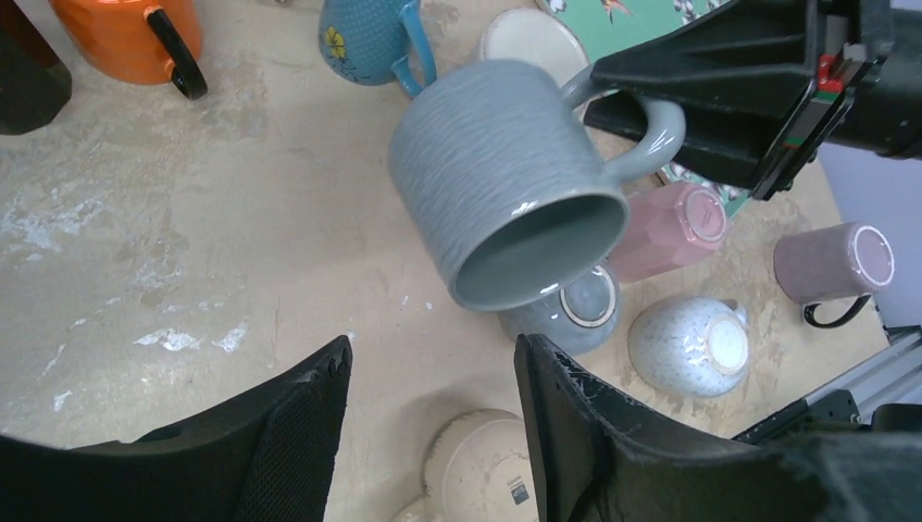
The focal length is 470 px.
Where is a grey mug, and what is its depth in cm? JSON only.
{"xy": [507, 184], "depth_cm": 18.0}
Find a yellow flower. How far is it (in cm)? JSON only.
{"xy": [334, 40], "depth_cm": 38.6}
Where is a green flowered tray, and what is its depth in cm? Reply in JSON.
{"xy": [612, 24], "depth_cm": 55.6}
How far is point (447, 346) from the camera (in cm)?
40.8
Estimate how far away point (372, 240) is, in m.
0.402
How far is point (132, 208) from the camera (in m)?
0.341
